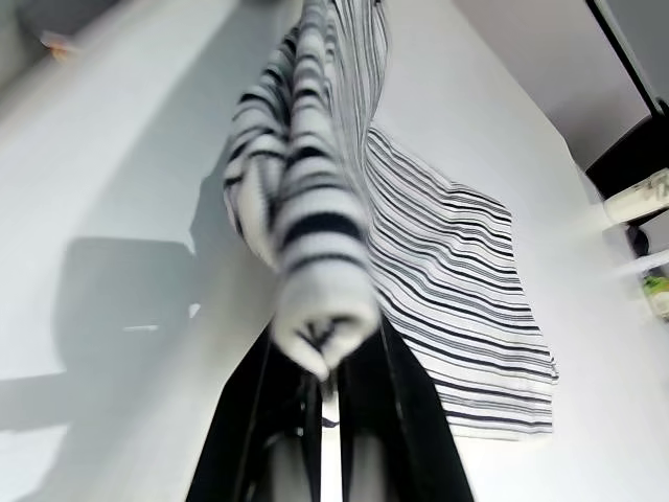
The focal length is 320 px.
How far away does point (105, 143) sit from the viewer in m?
0.15

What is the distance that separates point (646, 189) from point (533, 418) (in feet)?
2.66

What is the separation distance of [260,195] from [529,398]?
0.910 feet

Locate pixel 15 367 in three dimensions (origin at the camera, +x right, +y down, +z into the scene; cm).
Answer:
(-10.5, 3.2, 10.3)

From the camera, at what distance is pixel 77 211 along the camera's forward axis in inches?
5.14

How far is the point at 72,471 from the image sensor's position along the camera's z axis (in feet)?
0.34

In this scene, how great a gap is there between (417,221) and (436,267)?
0.147 ft

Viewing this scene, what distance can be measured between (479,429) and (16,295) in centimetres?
24.9

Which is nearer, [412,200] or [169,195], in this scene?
[169,195]

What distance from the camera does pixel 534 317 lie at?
1.032ft

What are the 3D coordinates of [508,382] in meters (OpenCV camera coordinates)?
(0.135, 0.087, 0.246)

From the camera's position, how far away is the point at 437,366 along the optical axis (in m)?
0.20

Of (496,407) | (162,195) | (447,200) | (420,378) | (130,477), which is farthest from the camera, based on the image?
(447,200)

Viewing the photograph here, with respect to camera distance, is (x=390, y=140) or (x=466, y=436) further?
(x=390, y=140)

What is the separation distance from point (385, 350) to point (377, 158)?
0.24 metres

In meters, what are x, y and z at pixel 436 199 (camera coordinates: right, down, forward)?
(0.097, -0.067, 0.299)

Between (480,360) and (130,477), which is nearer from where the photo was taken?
(130,477)

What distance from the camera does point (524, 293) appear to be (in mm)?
309

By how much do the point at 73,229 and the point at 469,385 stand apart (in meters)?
0.24

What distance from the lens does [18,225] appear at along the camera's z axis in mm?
116

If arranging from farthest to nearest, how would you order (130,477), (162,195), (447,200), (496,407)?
(447,200) → (496,407) → (162,195) → (130,477)

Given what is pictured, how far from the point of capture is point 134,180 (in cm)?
14.9

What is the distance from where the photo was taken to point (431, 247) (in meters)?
0.26
